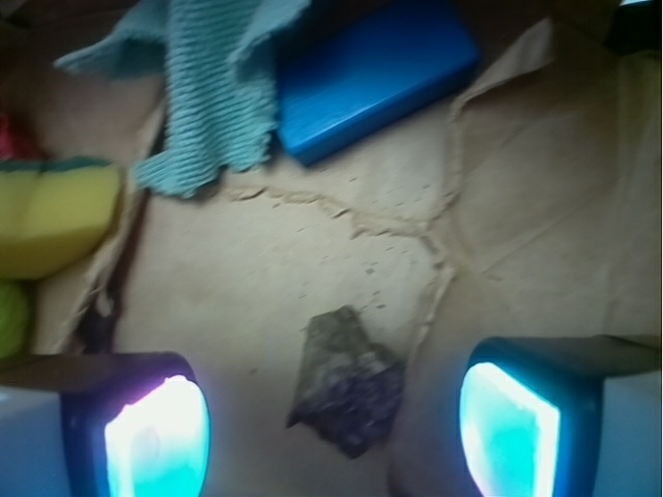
depth of point <398, 318>
No need to be exact.
=> Approximately 11 cm.
depth of point <432, 327>
No need to be exact.
=> Approximately 11 cm.
depth of point <641, 37>
No need to be exact.
=> Approximately 9 cm.
depth of point <159, 125>
No need to be exact.
=> Approximately 12 cm.
depth of point <298, 167>
No need to be exact.
=> Approximately 12 cm.
depth of point <390, 202>
No need to be exact.
=> Approximately 11 cm.
